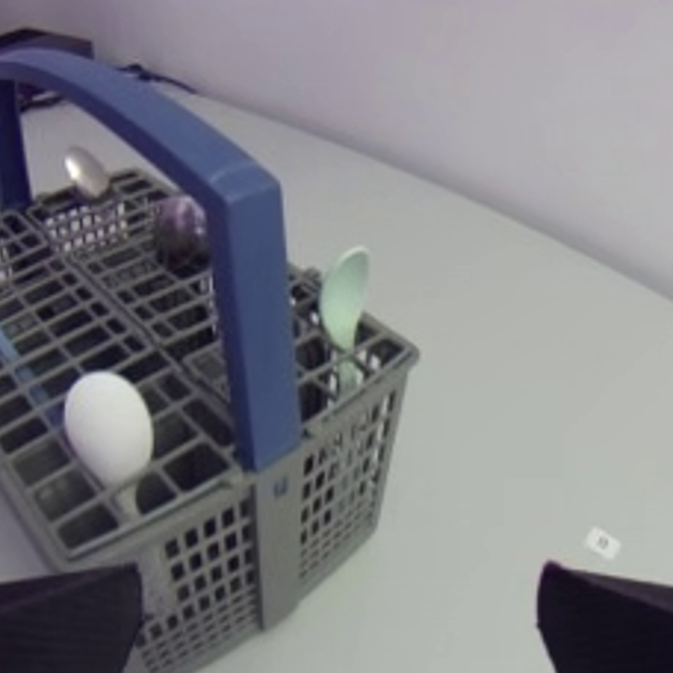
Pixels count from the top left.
- How far does the white spoon extend at its longest? I need it in m.
= 0.037
- Estimate the distance between the camera and the white spoon. I need it in m.
= 0.183
